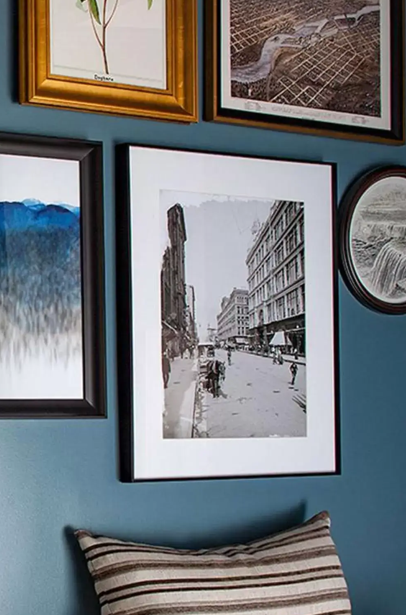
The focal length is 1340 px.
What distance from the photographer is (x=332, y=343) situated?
11.5 ft

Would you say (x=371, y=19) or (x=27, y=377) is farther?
(x=371, y=19)

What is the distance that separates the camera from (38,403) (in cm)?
309

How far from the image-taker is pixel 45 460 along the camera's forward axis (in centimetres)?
312

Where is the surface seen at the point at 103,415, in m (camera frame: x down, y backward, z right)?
(0.26, -3.18, -0.23)

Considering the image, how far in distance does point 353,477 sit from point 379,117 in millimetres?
976

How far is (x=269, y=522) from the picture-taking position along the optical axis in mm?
3415

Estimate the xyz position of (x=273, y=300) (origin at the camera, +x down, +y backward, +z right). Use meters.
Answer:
(-0.02, -3.44, 0.18)

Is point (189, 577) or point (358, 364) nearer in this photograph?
point (189, 577)

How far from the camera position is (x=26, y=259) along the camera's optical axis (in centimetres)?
310

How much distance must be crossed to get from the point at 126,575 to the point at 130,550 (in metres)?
0.07

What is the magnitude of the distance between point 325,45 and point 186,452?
1152 mm

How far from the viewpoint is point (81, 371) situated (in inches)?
124

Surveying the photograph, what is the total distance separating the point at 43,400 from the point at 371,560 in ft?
3.45

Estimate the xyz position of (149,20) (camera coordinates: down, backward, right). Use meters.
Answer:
(-0.69, -3.31, -0.13)

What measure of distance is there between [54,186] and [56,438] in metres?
0.58

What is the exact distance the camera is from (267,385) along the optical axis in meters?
3.41

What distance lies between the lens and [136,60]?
10.8 ft

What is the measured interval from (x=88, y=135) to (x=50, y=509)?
885 millimetres

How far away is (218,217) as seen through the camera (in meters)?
3.38
